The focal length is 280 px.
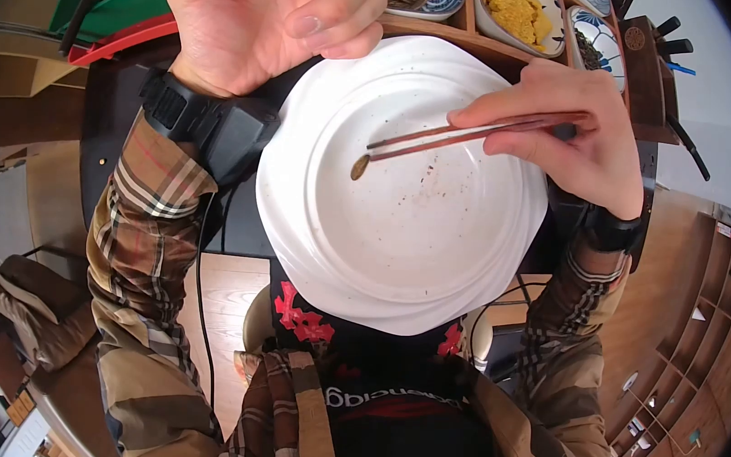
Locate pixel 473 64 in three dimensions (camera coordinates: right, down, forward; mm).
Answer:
(80, -118, 166)

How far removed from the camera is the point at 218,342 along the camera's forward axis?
40.87 inches

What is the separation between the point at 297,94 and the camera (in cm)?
15.8

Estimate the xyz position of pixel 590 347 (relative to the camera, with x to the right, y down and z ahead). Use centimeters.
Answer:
(26.7, 13.5, 22.6)

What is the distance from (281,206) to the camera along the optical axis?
17.7cm

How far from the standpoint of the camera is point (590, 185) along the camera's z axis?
122 millimetres

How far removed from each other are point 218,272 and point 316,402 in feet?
3.092

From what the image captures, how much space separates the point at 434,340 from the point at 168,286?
1.168 ft

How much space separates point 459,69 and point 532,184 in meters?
0.103

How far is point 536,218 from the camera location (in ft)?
0.656

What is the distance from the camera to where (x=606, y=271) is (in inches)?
7.05

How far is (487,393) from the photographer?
0.225 metres

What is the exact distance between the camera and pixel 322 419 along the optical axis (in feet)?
0.651

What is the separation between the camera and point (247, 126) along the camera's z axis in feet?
0.466

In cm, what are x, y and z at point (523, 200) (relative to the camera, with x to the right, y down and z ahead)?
(12.4, -2.2, 19.4)
